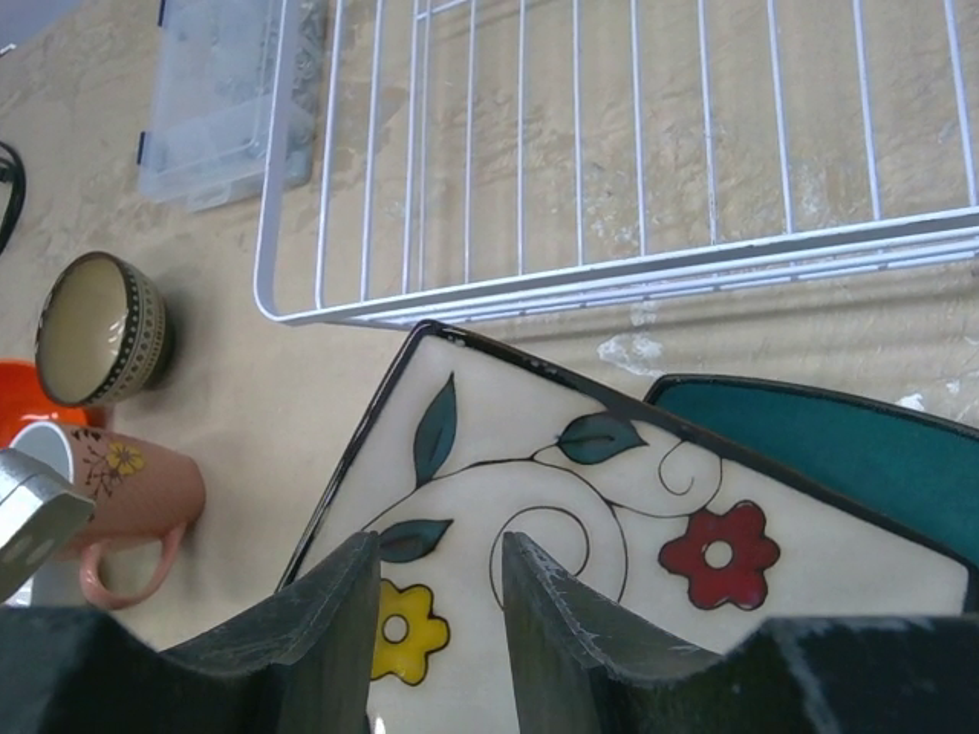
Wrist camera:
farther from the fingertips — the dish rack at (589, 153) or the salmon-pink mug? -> The salmon-pink mug.
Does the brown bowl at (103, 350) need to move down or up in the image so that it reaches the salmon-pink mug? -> Down.
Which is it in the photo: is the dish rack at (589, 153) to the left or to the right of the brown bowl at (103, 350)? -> Right.
